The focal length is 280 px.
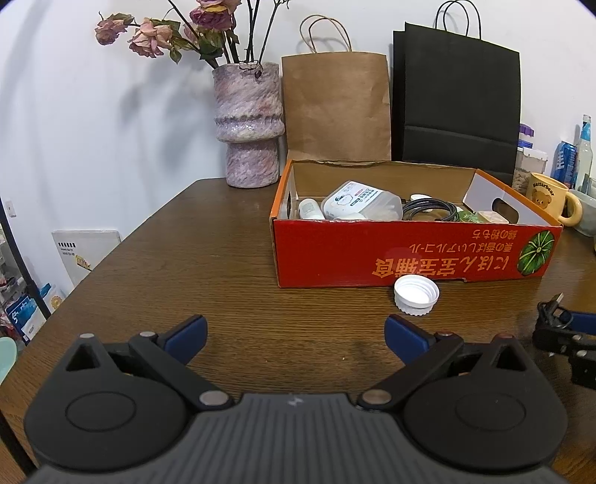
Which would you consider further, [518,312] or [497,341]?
[518,312]

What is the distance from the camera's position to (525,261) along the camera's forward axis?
0.756ft

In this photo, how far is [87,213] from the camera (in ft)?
2.416

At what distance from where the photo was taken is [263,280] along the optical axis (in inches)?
10.64

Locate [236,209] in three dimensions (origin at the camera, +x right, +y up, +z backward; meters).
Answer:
(-0.096, 0.063, -0.436)

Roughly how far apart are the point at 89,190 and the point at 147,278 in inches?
26.66

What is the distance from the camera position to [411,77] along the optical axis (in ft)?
1.257

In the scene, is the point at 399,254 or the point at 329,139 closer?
the point at 399,254

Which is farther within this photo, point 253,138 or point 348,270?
point 253,138

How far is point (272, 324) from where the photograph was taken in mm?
220

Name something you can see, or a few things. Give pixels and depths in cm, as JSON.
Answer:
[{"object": "vase", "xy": [249, 122], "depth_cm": 44.6}]

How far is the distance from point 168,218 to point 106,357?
393mm

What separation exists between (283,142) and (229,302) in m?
0.409

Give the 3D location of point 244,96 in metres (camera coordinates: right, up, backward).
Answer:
(-0.089, 0.260, -0.422)

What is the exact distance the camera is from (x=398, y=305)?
0.227 meters

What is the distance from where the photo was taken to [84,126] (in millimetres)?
582

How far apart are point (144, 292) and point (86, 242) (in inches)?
31.16

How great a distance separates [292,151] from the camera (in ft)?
1.755
